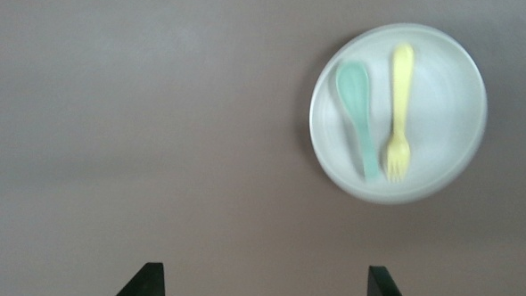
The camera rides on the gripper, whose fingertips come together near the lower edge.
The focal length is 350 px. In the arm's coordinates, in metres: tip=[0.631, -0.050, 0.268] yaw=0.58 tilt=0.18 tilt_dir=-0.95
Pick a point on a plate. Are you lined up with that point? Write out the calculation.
Plate: at (448, 101)
Where the gripper would land: (277, 146)
Error right in the picture ≈ 0.203 m
Error up in the picture ≈ 0.052 m
Picture right, in the arm's axes = (cos(yaw), sin(yaw)) = (cos(0.58), sin(0.58)) = (0.836, 0.548)
Picture up, in the arm's axes = (-sin(yaw), cos(yaw)) = (-0.548, 0.836)
Move = error right × picture right + error up × picture up = 0.203 × (0.836, 0.548) + 0.052 × (-0.548, 0.836) = (0.141, 0.155) m
Goal = tip + move = (0.631, -0.050) + (0.141, 0.155) = (0.772, 0.105) m
Distance to move = √(0.141² + 0.155²) = 0.210 m
Lined up (within 0.02 m)? 0.210 ≥ 0.02, so no
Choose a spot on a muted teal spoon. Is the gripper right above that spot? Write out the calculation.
Muted teal spoon: at (353, 84)
Where the gripper would land: (277, 146)
Error right in the picture ≈ 0.087 m
Error up in the picture ≈ 0.074 m
Picture right, in the arm's axes = (cos(yaw), sin(yaw)) = (cos(0.58), sin(0.58)) = (0.836, 0.548)
Picture up, in the arm's axes = (-sin(yaw), cos(yaw)) = (-0.548, 0.836)
Move = error right × picture right + error up × picture up = 0.087 × (0.836, 0.548) + 0.074 × (-0.548, 0.836) = (0.032, 0.110) m
Goal = tip + move = (0.631, -0.050) + (0.032, 0.110) = (0.663, 0.060) m
Distance to move = √(0.032² + 0.110²) = 0.115 m
Lined up (within 0.02 m)? 0.115 ≥ 0.02, so no
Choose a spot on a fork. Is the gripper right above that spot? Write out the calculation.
Fork: at (397, 164)
Where the gripper would land: (277, 146)
Error right in the picture ≈ 0.145 m
Error up in the picture ≈ -0.023 m
Picture right, in the arm's axes = (cos(yaw), sin(yaw)) = (cos(0.58), sin(0.58)) = (0.836, 0.548)
Picture up, in the arm's axes = (-sin(yaw), cos(yaw)) = (-0.548, 0.836)
Move = error right × picture right + error up × picture up = 0.145 × (0.836, 0.548) + (-0.023) × (-0.548, 0.836) = (0.134, 0.060) m
Goal = tip + move = (0.631, -0.050) + (0.134, 0.060) = (0.765, 0.010) m
Distance to move = √(0.134² + 0.060²) = 0.147 m
Lined up (within 0.02 m)? 0.147 ≥ 0.02, so no
